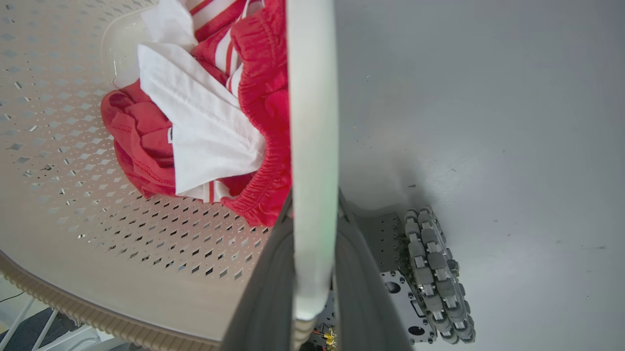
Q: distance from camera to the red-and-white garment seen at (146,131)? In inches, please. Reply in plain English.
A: The red-and-white garment seen at (146,131) sits 9.2 in from the camera.
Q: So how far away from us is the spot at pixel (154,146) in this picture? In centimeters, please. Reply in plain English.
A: The distance between the lens and the spot at pixel (154,146) is 23.3 cm.
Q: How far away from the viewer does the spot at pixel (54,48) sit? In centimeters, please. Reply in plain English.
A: Relative to the camera, the spot at pixel (54,48) sits at a depth of 21.7 cm.
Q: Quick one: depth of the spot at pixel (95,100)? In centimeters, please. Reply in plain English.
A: From where the picture was taken, the spot at pixel (95,100) is about 25.7 cm away.
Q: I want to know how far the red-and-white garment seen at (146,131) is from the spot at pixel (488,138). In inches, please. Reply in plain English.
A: Between the red-and-white garment seen at (146,131) and the spot at pixel (488,138), the distance is 13.0 in.
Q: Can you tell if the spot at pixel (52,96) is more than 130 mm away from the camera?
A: Yes.
